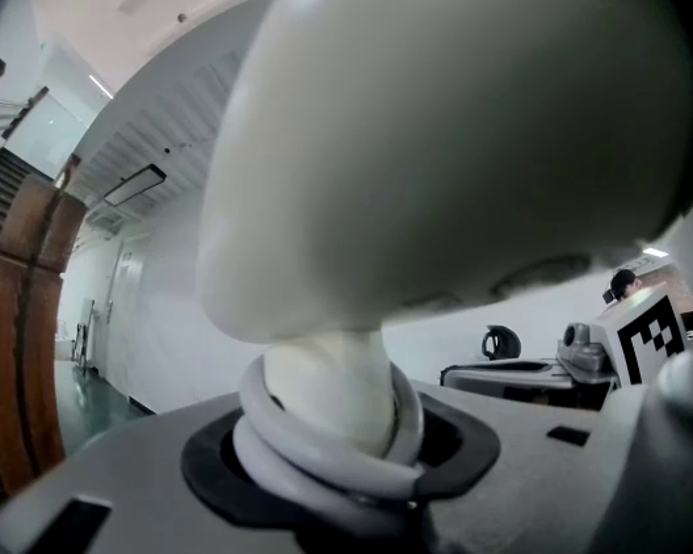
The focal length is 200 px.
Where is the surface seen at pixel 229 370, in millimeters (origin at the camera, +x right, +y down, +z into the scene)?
(-901, 714, 1281)

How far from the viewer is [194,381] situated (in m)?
1.283

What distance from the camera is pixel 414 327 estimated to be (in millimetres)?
1159

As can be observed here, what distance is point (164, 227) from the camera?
1.872 meters

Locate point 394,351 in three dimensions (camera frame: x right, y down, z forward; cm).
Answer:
(29.3, 44.9, 113.4)

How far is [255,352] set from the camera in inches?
51.17

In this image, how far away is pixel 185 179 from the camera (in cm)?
176.8

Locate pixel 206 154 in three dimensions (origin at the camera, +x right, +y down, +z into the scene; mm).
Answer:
(-1334, -1207, 1503)

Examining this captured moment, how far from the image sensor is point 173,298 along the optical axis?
1.547m

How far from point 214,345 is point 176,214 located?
1732mm

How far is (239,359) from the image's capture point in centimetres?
129.9

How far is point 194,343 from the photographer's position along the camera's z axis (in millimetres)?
1384

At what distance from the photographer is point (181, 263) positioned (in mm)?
1654
